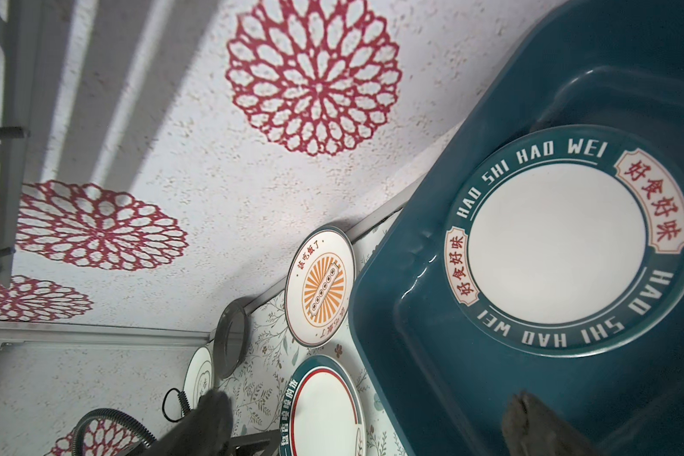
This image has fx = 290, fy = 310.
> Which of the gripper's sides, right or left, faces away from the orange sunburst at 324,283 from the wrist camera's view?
right
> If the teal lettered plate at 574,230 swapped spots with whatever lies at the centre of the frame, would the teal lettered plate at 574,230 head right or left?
left
